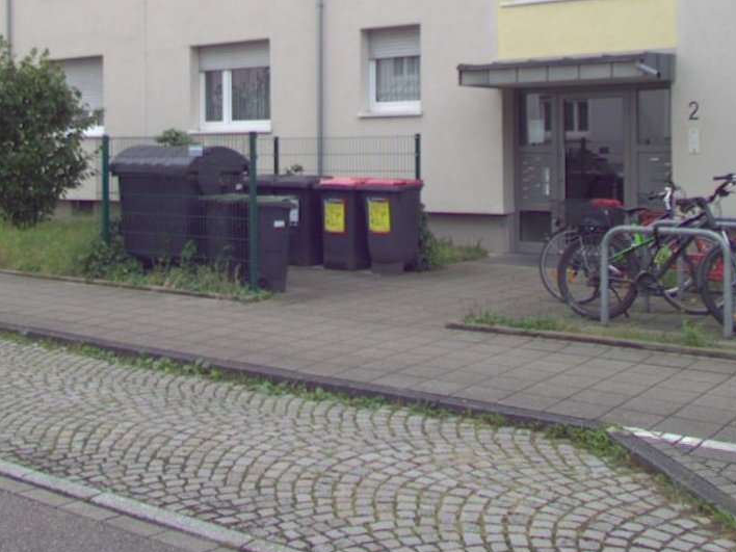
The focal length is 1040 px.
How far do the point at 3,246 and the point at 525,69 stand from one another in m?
6.71

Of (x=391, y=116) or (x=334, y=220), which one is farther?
(x=391, y=116)

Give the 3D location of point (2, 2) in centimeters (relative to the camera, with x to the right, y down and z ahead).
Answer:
(-725, -523, 1955)

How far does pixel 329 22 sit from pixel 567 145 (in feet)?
13.0

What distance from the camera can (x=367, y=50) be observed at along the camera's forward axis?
15.0 m

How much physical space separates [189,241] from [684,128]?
234 inches

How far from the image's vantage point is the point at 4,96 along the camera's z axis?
14332 mm

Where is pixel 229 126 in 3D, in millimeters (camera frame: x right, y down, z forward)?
(-2277, -2377, 16753)

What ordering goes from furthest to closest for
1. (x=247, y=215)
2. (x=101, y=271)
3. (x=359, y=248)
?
(x=359, y=248), (x=101, y=271), (x=247, y=215)

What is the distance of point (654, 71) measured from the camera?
1140 cm

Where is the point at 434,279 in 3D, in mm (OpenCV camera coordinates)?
(719, 20, 11770)

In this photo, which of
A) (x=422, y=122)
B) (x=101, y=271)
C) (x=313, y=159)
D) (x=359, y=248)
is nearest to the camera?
(x=101, y=271)

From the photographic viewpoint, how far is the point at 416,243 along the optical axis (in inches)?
469

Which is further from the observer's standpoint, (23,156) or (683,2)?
(23,156)

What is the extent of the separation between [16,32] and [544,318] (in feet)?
46.4

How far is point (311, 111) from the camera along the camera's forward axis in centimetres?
1548

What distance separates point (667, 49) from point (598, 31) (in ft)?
2.86

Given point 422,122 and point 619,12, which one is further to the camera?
point 422,122

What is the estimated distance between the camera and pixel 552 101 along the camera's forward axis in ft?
44.7

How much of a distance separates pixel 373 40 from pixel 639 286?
741 centimetres

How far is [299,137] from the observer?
15.6 meters

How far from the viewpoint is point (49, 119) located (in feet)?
48.4

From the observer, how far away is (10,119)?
14507mm
